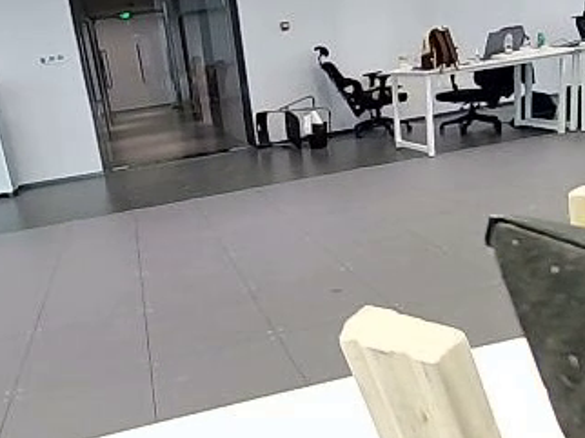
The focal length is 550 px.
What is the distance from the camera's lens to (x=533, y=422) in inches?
19.19

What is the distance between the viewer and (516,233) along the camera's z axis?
0.09 m

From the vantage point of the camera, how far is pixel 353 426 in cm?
50.2

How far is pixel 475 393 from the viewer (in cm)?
13.3

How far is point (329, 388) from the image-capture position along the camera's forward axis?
567 mm
